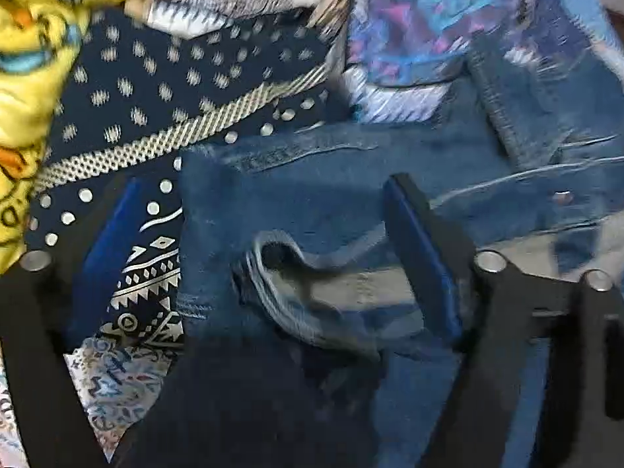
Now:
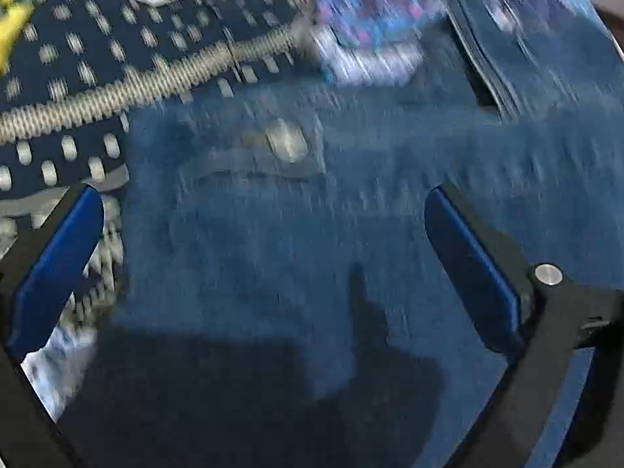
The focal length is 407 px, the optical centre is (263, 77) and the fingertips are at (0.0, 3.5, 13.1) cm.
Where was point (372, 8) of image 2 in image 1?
[400, 43]
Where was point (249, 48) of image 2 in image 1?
[287, 86]
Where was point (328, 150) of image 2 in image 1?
[360, 188]
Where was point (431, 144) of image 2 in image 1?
[453, 185]
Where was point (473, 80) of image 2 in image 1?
[489, 124]
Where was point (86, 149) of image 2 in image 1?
[144, 191]
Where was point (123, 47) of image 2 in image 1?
[170, 88]
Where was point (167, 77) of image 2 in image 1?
[214, 118]
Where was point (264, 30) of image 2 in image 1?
[299, 67]
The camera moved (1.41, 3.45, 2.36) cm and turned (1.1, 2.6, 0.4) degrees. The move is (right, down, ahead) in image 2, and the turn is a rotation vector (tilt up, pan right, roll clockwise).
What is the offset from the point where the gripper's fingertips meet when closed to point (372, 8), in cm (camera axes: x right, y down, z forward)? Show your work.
Match in image 1: (400, 43)
Lens distortion: small
With the camera's turn undone = (400, 43) rotated by (-1.1, -2.6, -0.4) degrees = (379, 50)
Shift in y = 50 - 8 = 42 px
Pixels from centre = 50 - 77 = -27 px
Depth = (focal length · move down - pixels from centre · move ahead) / shift = (407 · 3.45 - (-27) · 2.36) / 42 = (1404.15 - (-63.72)) / 42 = 1467.87 / 42 = 34.9 cm
Right of the camera ≈ 9.6 cm
Down from the camera ≈ -6.0 cm
Offset = (right, down, depth) - fingertips = (9.6, -6.0, 34.9) - (0.0, 3.5, 13.1) = (9.6, -9.5, 21.8) cm
Between the fingers? no
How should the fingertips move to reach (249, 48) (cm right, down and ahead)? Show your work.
Match in image 1: (287, 86)
Lens distortion: small
With the camera's turn undone = (287, 86) rotated by (-1.1, -2.6, -0.4) degrees = (269, 94)
Shift in y = 94 - 48 = 46 px
Pixels from centre = 94 - 77 = 17 px
Depth = (focal length · move down - pixels from centre · move ahead) / shift = (407 · 3.45 - 17 · 2.36) / 46 = (1404.15 - 40.12) / 46 = 1364.03 / 46 = 29.7 cm
Right of the camera = (x - centre x) · depth / focal length = (249 - 263) · 29.7 / 407 = -1.0 cm
Down from the camera = (y - centre y) · depth / focal length = (48 - 77) · 29.7 / 407 = -2.1 cm
Offset = (right, down, depth) - fingertips = (-1.0, -2.1, 29.7) - (0.0, 3.5, 13.1) = (-1.0, -5.6, 16.6) cm
Between the fingers? no
